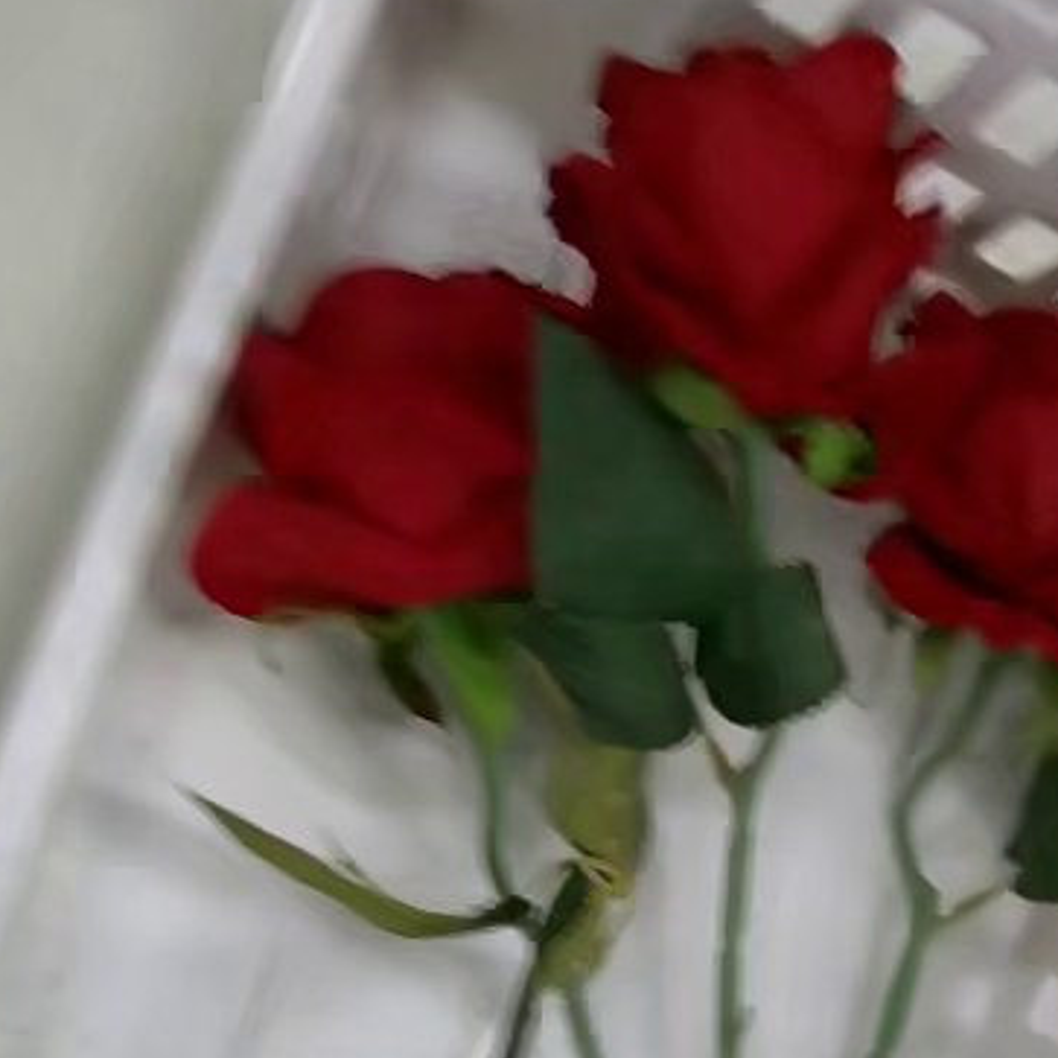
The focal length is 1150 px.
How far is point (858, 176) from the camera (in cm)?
19.9
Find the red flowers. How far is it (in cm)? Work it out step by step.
Position in the image: (735, 339)
Opposite edges: (668, 363), (820, 48)
Size in the image = √((820 - 668)² + (363 - 48)²) = 350 px
Actual size ≈ 5.9 cm
Depth = focal length · actual size / size in the image = 1150 · 5.9 / 350 = 19.4 cm
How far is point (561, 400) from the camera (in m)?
0.185
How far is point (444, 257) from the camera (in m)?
0.257
